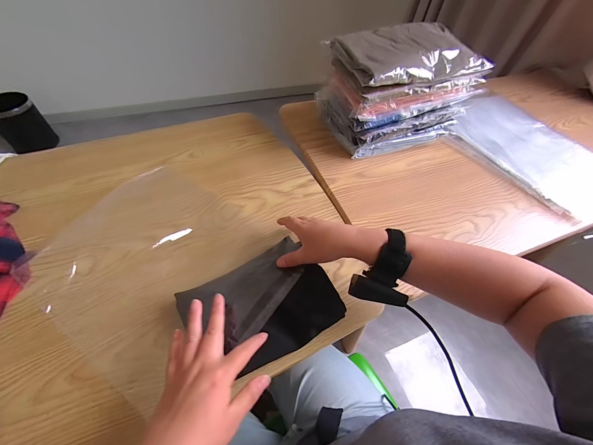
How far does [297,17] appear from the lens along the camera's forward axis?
143.0 cm

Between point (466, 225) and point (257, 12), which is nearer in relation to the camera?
point (466, 225)

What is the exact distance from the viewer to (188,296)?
37.2cm

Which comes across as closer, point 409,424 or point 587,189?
point 409,424

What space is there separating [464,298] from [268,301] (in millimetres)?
246

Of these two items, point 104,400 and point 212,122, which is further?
point 212,122

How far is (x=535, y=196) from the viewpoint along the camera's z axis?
582mm

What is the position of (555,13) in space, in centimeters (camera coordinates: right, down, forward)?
(92.5, -74.7, 93.6)

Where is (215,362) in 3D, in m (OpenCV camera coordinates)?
(-0.081, 0.140, 0.262)

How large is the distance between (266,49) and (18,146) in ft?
5.24

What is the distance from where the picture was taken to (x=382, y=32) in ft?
1.82

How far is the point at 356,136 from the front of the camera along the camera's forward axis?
56.2cm

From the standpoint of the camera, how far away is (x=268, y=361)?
343mm

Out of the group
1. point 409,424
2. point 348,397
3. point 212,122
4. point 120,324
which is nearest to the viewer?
point 409,424

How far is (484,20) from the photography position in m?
1.12

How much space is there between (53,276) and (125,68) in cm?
209.4

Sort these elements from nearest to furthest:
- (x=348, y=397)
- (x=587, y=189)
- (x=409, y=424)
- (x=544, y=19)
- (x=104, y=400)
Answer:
(x=409, y=424)
(x=104, y=400)
(x=348, y=397)
(x=587, y=189)
(x=544, y=19)

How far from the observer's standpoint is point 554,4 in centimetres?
93.3

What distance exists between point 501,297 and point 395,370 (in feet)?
3.02

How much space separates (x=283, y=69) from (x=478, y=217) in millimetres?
1440

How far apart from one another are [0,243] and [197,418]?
0.44 m

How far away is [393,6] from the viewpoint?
4.509ft

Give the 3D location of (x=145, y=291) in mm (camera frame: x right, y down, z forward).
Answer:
(-224, 102, 386)
